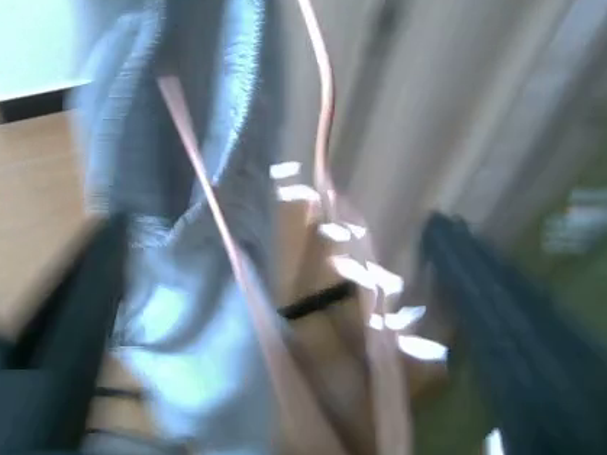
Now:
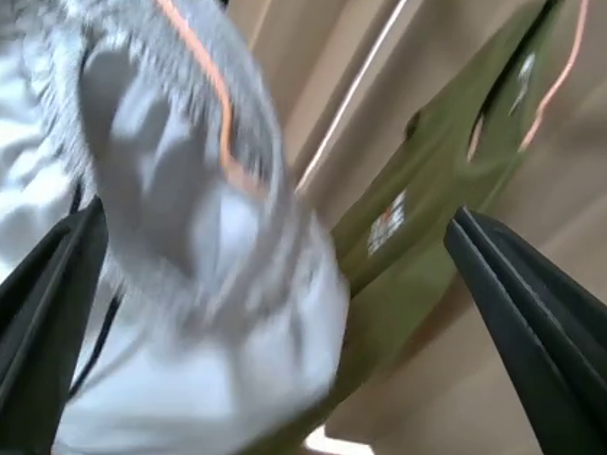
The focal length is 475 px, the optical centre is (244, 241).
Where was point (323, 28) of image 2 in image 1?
[509, 24]
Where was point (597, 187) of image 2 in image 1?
out of view
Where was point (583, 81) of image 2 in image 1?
out of view
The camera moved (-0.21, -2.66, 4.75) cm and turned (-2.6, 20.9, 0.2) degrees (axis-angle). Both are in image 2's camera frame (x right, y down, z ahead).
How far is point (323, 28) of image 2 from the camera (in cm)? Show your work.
Same point in image 1: (509, 24)
Lens distortion: small
With the camera's turn undone = (509, 24) rotated by (2.6, -20.9, -0.2) degrees = (315, 25)
Shift in x = 315 - 323 = -8 px, too small to triangulate
Depth by eye ≈ 73.7 cm
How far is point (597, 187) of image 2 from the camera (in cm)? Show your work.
Same point in image 1: out of view, so can't triangulate
Depth by eye ≈ 60.0 cm
